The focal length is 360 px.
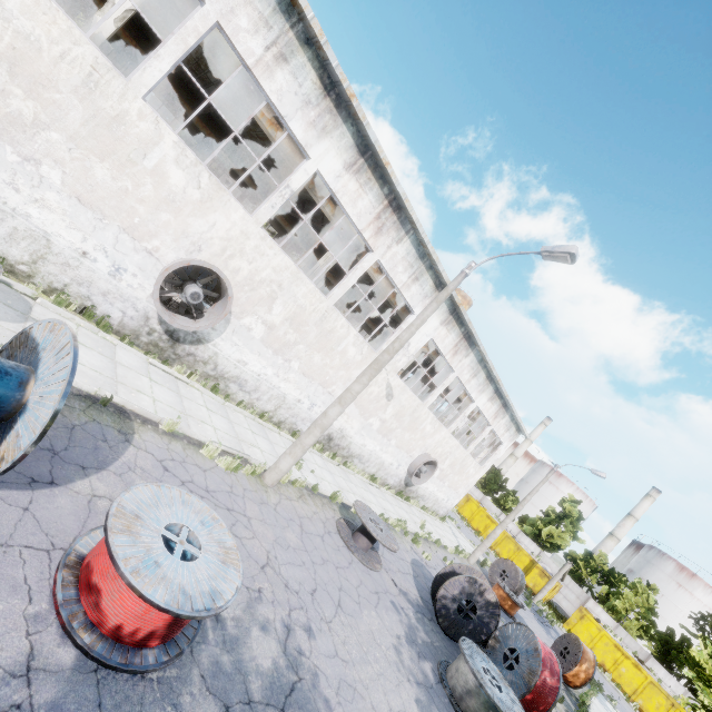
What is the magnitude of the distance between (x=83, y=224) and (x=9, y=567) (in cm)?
830

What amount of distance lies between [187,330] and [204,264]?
8.24 feet

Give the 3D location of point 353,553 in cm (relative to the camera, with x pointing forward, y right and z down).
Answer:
(1098, -9, 609)

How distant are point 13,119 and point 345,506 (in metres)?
14.5

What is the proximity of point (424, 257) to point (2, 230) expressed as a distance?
1337cm

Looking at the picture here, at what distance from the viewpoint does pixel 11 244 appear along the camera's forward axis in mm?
8570

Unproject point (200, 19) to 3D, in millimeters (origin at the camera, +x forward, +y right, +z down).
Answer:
(8453, -3685, -7991)

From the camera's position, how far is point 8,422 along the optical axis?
4.26m

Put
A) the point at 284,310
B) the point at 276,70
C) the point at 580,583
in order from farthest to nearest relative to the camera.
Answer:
the point at 580,583 > the point at 284,310 > the point at 276,70

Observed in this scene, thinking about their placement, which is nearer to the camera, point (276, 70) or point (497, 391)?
point (276, 70)

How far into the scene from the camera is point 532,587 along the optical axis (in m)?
35.1

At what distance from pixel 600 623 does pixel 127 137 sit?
48.0 meters

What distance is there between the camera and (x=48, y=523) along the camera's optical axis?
4645mm

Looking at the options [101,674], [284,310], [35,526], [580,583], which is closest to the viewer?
[101,674]

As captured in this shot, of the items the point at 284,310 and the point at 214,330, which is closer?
the point at 214,330

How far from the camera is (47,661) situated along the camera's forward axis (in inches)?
140

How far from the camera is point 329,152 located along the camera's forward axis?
1138cm

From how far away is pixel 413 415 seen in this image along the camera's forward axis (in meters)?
20.5

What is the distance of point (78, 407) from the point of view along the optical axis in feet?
22.5

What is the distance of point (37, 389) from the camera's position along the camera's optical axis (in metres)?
4.29

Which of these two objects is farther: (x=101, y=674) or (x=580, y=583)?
(x=580, y=583)

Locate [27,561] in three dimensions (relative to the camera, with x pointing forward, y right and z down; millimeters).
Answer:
(4113, -3798, 2372)

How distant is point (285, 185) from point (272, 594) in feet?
35.6
